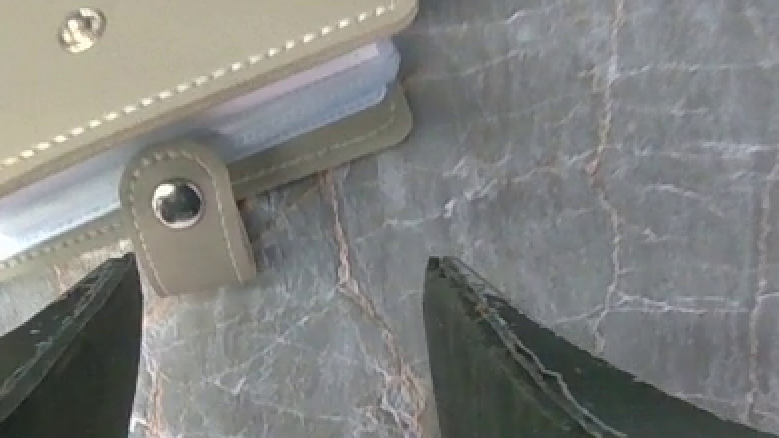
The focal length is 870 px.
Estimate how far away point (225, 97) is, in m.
0.129
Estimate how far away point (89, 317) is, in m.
0.111
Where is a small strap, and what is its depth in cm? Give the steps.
Pixel: (179, 195)
Edge pixels: (132, 235), (235, 204)
Apparent size = sqrt((235 - 132)^2 + (235 - 204)^2) = 108 px
Physical size ≈ 2.1 cm
Depth = focal length * physical size / apparent size = 870 * 2.1 / 108 = 16.9 cm
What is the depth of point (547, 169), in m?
0.182
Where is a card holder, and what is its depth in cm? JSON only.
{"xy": [155, 13], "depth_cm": 14.3}
